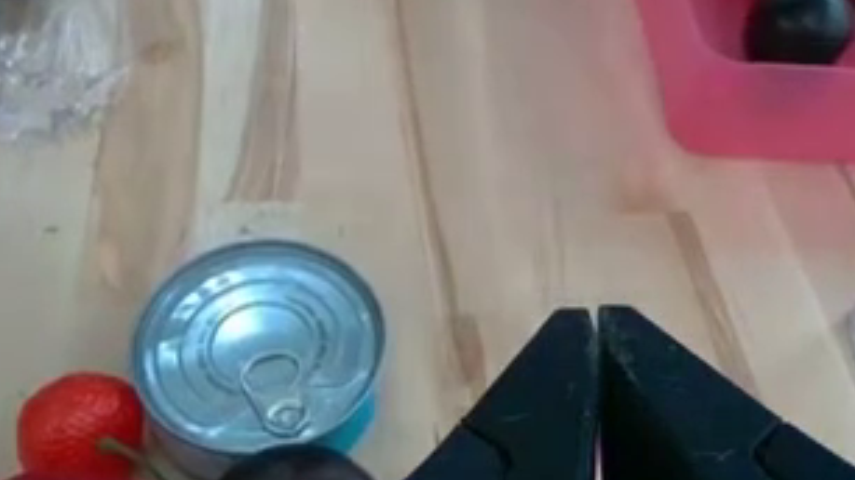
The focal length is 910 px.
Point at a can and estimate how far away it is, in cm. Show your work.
Pixel: (261, 336)
Opposite edges: (134, 382), (382, 325)
Span in the image = √((382 − 134)² + (382 − 325)²) = 254 px
Actual span ≈ 8.3 cm
Distance from the camera = focal length × actual span / span in the image = 910 × 8.3 / 254 = 29.7 cm
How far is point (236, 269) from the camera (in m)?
0.328
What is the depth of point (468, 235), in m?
0.399
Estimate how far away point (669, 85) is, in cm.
45.9
